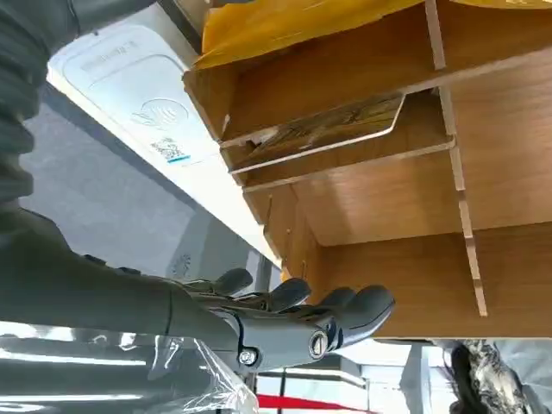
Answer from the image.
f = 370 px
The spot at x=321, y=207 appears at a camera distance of 0.237 m.
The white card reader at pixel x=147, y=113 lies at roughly 0.238 m from the camera.
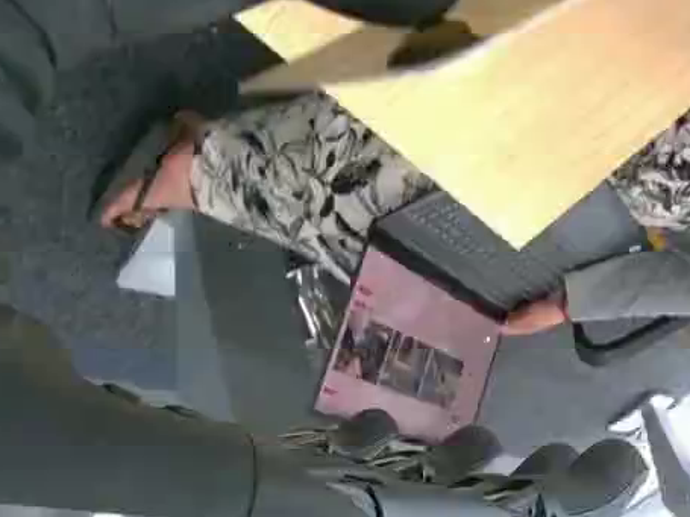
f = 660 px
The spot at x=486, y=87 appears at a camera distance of 0.437 m.
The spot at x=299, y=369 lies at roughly 1.205 m from the camera.
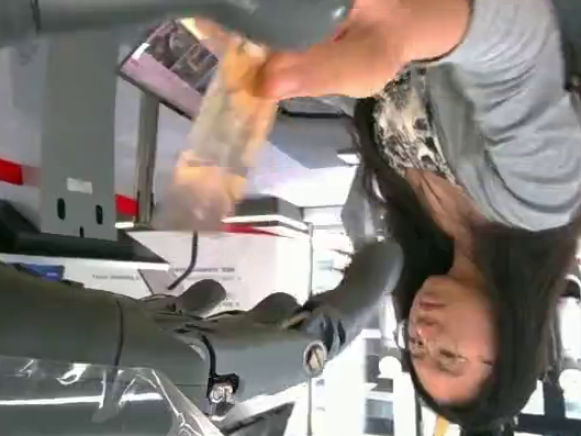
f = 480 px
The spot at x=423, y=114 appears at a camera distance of 0.644 m.
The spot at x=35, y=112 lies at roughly 1.033 m from the camera.
